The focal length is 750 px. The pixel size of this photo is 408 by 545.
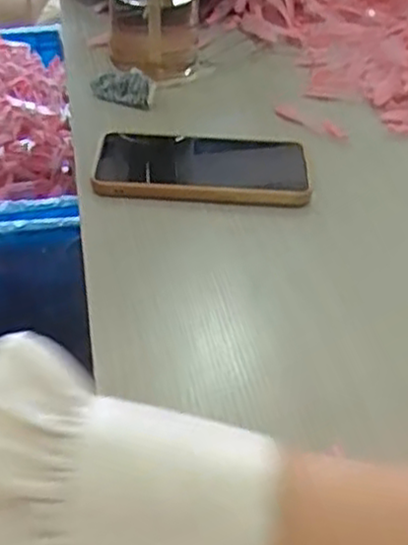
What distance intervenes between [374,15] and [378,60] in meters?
0.10

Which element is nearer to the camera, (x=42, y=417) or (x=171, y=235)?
(x=42, y=417)

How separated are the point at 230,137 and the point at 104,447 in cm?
35.1

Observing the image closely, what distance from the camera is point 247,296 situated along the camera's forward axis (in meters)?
0.51

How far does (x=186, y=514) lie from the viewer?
0.27m

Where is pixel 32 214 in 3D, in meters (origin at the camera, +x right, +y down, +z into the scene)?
(-0.241, -0.081, 1.042)

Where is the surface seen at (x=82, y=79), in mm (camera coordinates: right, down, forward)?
(-110, -174, 662)

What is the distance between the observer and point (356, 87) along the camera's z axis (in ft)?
2.20

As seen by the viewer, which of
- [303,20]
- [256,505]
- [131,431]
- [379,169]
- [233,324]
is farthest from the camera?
[303,20]

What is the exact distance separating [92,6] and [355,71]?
29.3cm

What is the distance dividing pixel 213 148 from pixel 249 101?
8.8 centimetres

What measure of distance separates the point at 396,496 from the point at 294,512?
0.04 meters

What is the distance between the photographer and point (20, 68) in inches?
53.11

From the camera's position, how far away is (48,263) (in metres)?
1.04

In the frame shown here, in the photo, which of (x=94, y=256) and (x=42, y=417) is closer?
(x=42, y=417)

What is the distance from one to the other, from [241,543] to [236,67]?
0.52 metres

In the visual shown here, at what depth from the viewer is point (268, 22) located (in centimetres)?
75.6

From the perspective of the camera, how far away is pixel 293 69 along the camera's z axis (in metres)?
0.69

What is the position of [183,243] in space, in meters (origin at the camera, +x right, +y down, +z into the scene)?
(-0.014, -0.021, 0.532)

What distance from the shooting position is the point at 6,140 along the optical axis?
3.877 feet

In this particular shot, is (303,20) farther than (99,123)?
Yes

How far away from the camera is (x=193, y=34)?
668mm

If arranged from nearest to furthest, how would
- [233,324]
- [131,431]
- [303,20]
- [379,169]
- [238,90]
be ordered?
[131,431] → [233,324] → [379,169] → [238,90] → [303,20]
